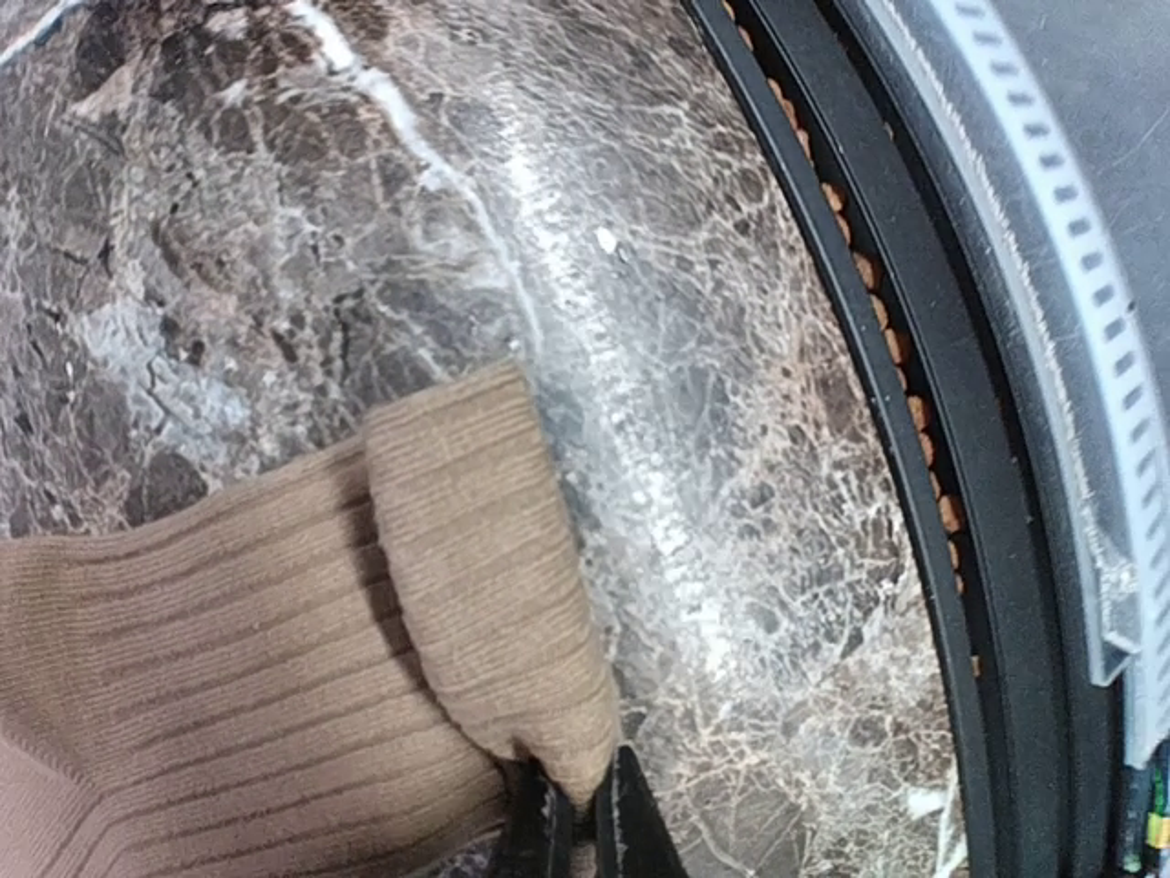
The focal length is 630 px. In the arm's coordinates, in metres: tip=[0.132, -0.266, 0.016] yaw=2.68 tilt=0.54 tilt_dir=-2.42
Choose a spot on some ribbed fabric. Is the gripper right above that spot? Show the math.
Ribbed fabric: pixel (229, 703)
Going straight down, the gripper lands at: (574, 755)
Gap right in the picture ~ -0.059 m
Gap up in the picture ~ 0.011 m
Picture right, in the arm's axes = (cos(yaw), sin(yaw)) = (cos(2.68), sin(2.68)) = (-0.895, 0.445)
Picture up, in the arm's axes = (-sin(yaw), cos(yaw)) = (-0.445, -0.895)
Move = gap right * picture right + gap up * picture up = -0.059 * (-0.895, 0.445) + 0.011 * (-0.445, -0.895) = (0.048, -0.036) m
Target = tip + move = (0.132, -0.266) + (0.048, -0.036) = (0.180, -0.302) m
Length of the move = sqrt(0.048**2 + (-0.036)**2) = 0.060 m
Lined up (within 0.02 m)? 0.060 >= 0.02, so no
